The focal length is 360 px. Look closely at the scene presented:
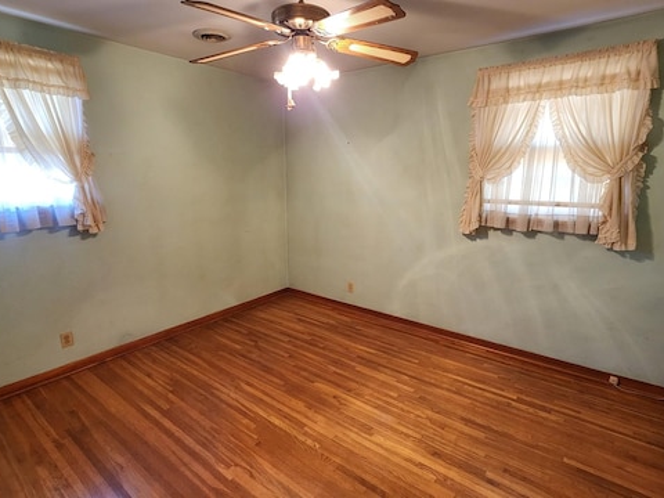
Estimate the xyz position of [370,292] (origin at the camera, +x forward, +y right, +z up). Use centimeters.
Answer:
(377, 40, -45)

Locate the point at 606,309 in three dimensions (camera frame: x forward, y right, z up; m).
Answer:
(2.53, 1.93, -0.42)

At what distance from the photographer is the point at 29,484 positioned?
175 centimetres

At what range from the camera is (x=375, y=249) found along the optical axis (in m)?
3.65

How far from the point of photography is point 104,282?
9.32 ft

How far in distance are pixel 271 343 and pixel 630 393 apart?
266 centimetres

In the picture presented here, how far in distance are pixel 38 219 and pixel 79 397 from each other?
1213 mm

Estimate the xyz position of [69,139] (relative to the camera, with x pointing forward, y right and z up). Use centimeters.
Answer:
(246, -178, 75)

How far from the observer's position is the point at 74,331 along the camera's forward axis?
270 cm

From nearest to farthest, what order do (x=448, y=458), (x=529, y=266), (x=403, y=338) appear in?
(x=448, y=458), (x=529, y=266), (x=403, y=338)

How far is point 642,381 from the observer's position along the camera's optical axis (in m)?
2.48

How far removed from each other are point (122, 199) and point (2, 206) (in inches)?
29.3

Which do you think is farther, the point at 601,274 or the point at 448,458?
the point at 601,274

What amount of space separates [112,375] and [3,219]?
1266 mm

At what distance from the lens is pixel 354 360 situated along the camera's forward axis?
115 inches

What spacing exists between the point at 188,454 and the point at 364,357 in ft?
4.81

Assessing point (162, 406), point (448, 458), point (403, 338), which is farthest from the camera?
point (403, 338)

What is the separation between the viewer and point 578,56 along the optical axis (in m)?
2.35

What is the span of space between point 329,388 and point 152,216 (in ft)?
6.67

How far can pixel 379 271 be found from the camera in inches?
144

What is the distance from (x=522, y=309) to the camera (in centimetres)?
286

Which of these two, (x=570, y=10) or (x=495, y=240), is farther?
(x=495, y=240)

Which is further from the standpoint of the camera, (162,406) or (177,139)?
(177,139)
